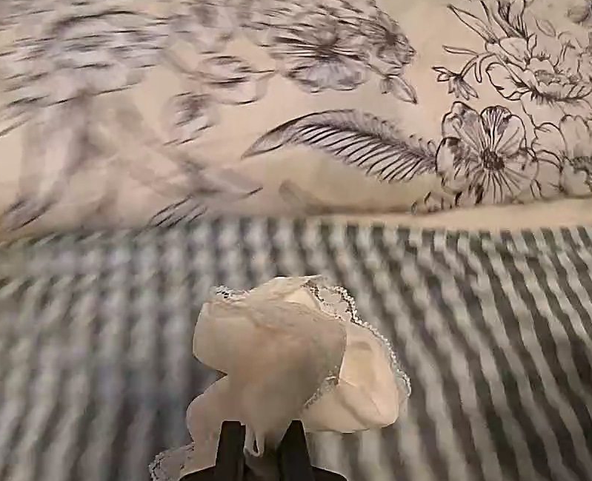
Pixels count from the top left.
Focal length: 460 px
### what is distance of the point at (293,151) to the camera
Around 278 millimeters.

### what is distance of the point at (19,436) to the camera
Around 168 millimeters.

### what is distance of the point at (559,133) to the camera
Around 332 millimeters.

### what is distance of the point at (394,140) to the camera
Around 299 millimeters.

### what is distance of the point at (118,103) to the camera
Around 260 millimeters.

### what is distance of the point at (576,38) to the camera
Around 383 millimeters.

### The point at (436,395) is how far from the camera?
The point at (436,395) sits about 203 millimeters away.

